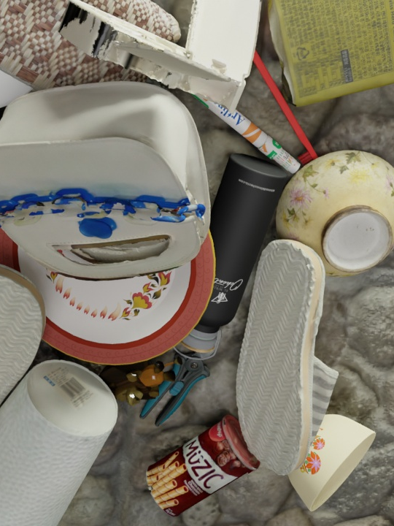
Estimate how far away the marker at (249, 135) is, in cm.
66.6
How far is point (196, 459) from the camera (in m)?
0.766
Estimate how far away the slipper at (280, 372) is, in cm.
72.6
